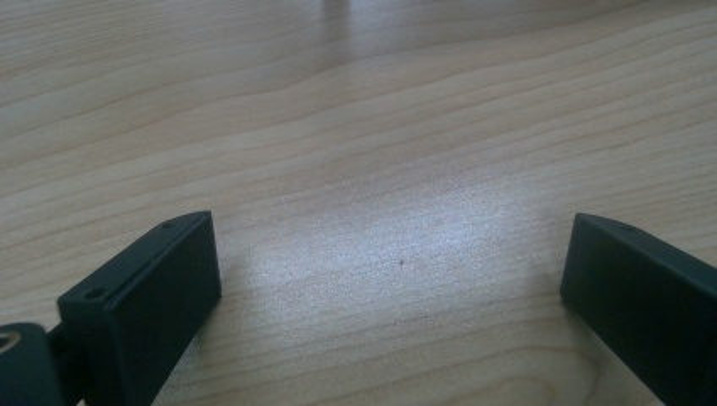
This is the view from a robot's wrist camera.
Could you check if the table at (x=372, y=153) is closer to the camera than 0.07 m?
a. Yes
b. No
b
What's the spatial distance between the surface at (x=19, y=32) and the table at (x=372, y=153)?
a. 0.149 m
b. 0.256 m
a
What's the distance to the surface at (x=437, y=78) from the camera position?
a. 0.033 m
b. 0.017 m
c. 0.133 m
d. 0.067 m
c
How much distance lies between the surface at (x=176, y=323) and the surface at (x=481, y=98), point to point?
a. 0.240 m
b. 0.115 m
b
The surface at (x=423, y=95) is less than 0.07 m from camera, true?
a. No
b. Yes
a
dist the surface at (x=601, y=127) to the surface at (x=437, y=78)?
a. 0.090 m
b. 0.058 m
b
